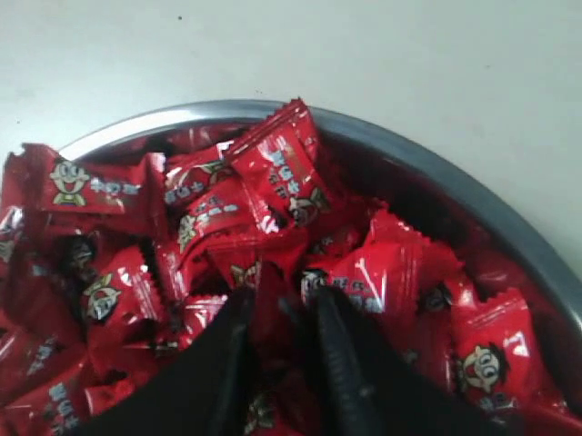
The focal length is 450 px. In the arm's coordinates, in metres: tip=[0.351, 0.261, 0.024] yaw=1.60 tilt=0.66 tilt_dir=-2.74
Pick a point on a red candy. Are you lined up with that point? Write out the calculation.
Red candy: at (274, 310)
Going straight down, the gripper lands at: (287, 317)
Error right in the image ≈ 0.000 m
Error up in the image ≈ 0.002 m
Image right, in the arm's axes = (cos(yaw), sin(yaw)) = (cos(1.60), sin(1.60)) = (-0.029, 1.000)
Image up, in the arm's axes = (-sin(yaw), cos(yaw)) = (-1.000, -0.029)
Move = error right × image right + error up × image up = 0.000 × (-0.029, 1.000) + 0.002 × (-1.000, -0.029) = (-0.002, 0.000) m
Goal = tip + move = (0.351, 0.261) + (-0.002, 0.000) = (0.349, 0.261) m
Distance to move = √((-0.002)² + 0.000²) = 0.002 m
Lined up (within 0.02 m)? 0.002 < 0.02, so yes
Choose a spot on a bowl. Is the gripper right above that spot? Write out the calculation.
Bowl: at (436, 173)
Going straight down, the gripper lands at: (287, 317)
Error right in the image ≈ 0.041 m
Error up in the image ≈ 0.040 m
Image right, in the arm's axes = (cos(yaw), sin(yaw)) = (cos(1.60), sin(1.60)) = (-0.029, 1.000)
Image up, in the arm's axes = (-sin(yaw), cos(yaw)) = (-1.000, -0.029)
Move = error right × image right + error up × image up = 0.041 × (-0.029, 1.000) + 0.040 × (-1.000, -0.029) = (-0.041, 0.040) m
Goal = tip + move = (0.351, 0.261) + (-0.041, 0.040) = (0.310, 0.301) m
Distance to move = √((-0.041)² + 0.040²) = 0.057 m
Lined up (within 0.02 m)? 0.057 ≥ 0.02, so no
